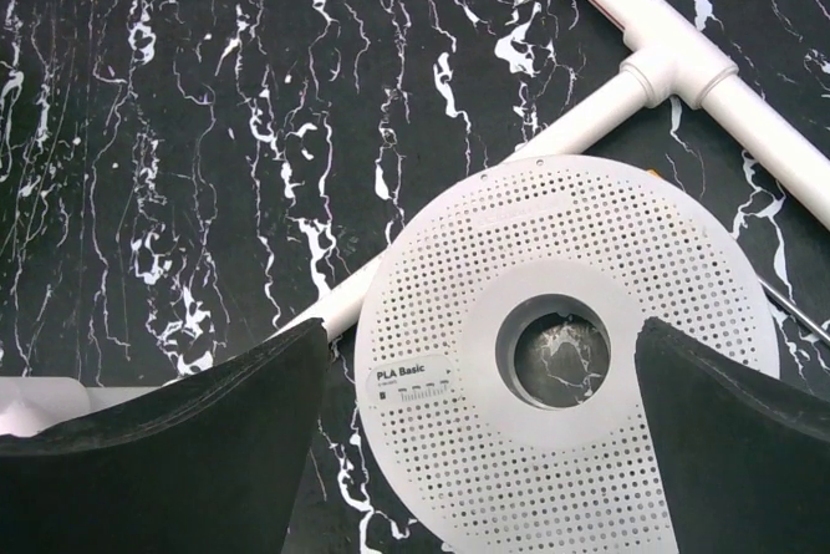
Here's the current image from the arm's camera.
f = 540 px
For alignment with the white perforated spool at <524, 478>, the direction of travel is right.
